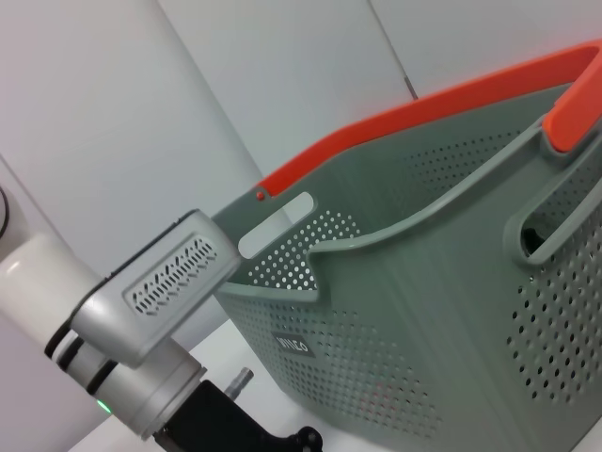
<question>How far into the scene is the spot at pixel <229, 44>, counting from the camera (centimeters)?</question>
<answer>73.2 centimeters</answer>
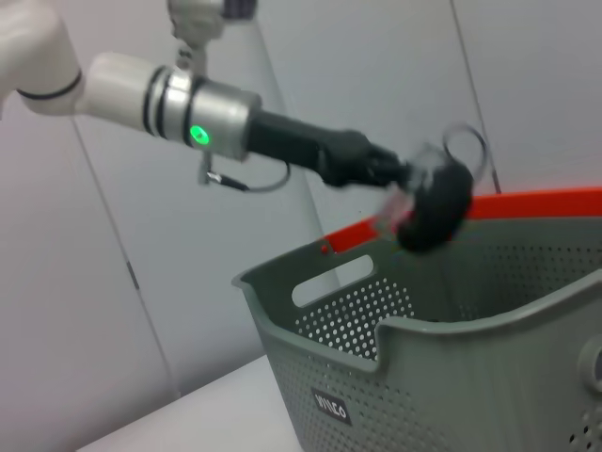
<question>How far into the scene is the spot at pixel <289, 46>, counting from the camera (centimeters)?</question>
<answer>81.6 centimeters</answer>
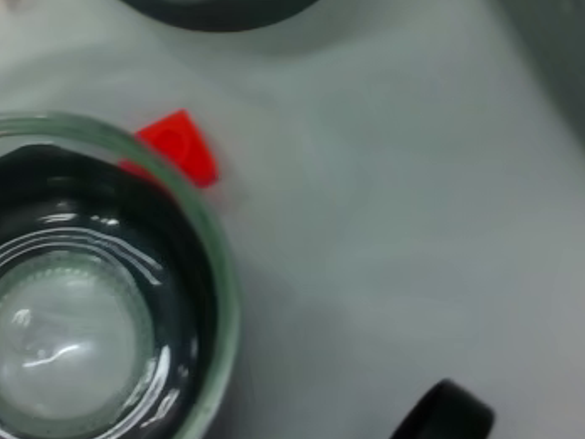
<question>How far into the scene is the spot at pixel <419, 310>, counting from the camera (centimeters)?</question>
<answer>22.6 centimeters</answer>
